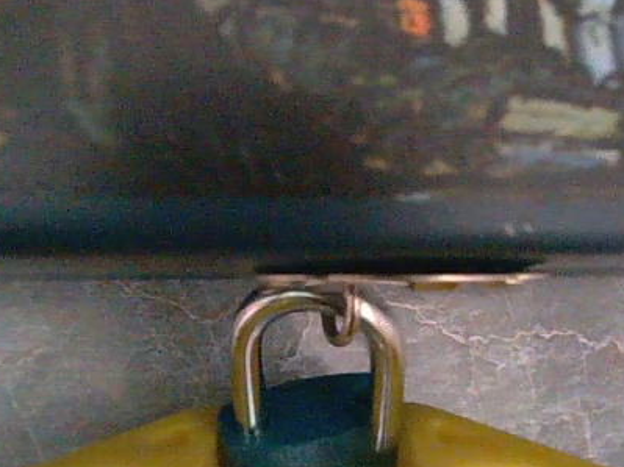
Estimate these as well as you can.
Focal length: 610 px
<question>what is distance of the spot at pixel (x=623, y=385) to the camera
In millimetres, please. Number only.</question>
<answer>120</answer>
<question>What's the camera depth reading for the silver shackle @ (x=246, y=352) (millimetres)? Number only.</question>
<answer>75</answer>
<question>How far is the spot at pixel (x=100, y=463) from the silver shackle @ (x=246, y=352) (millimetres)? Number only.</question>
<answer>22</answer>
